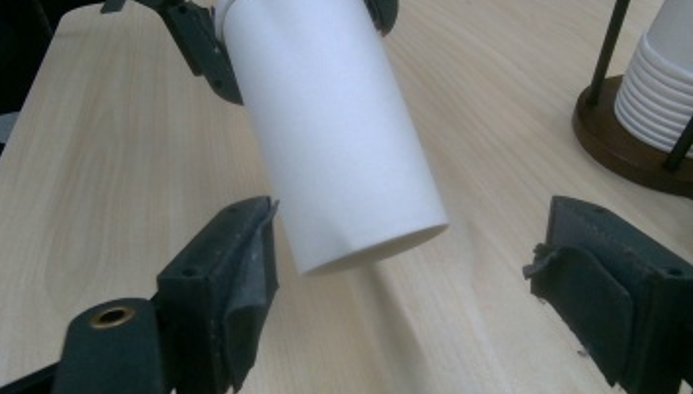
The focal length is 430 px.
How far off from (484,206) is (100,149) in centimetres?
24.5

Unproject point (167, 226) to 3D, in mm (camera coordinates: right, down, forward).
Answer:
(-95, 16, 233)

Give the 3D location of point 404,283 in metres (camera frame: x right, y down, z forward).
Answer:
(0.027, 0.039, 0.193)

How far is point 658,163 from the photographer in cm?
21.3

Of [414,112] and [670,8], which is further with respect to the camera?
[414,112]

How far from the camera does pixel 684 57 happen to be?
19.1 cm

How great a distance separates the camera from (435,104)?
0.943ft

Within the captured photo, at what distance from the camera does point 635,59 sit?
0.222 meters

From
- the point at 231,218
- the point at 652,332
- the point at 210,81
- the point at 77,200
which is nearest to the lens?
the point at 652,332

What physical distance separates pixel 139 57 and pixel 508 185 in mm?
322

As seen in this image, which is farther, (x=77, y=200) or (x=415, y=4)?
(x=415, y=4)

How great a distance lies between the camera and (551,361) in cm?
16.1

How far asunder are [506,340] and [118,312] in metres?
0.149

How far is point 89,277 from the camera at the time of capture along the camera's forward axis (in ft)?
0.702

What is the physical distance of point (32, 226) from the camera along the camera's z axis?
0.797 ft

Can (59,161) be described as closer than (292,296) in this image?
No

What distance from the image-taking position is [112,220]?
0.789ft

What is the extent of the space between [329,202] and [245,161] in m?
0.153

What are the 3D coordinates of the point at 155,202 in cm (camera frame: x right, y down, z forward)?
(-10.7, 0.3, 24.7)

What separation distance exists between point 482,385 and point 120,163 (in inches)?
9.58

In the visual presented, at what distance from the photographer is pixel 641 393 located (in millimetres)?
66

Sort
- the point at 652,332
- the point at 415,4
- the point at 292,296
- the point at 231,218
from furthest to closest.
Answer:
the point at 415,4, the point at 292,296, the point at 231,218, the point at 652,332

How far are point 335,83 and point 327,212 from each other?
3.8 centimetres
